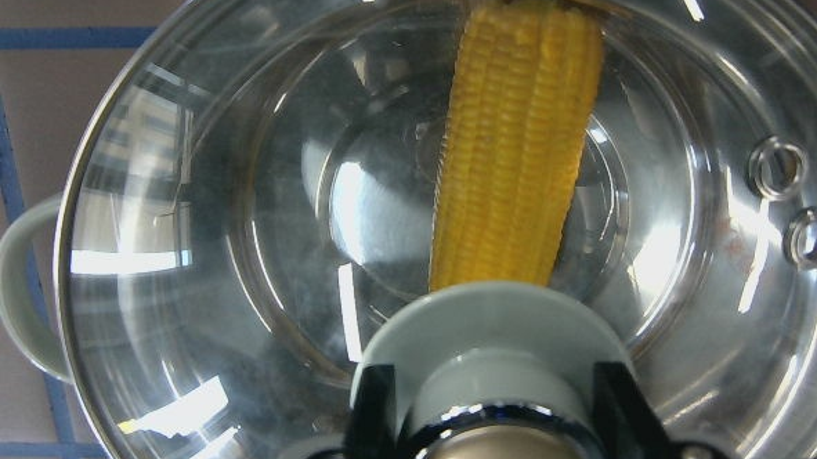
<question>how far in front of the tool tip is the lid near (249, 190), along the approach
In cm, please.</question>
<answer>About 8.0 cm.</answer>
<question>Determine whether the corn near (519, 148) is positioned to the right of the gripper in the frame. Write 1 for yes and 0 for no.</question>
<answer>1</answer>
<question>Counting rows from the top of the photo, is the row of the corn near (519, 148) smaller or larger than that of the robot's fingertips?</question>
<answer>The row number is smaller for the corn near (519, 148).</answer>
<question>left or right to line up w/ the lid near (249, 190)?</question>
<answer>For the lid near (249, 190), it's left.</answer>
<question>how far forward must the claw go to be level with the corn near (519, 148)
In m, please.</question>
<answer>Roughly 0.060 m ahead of the tips.</answer>
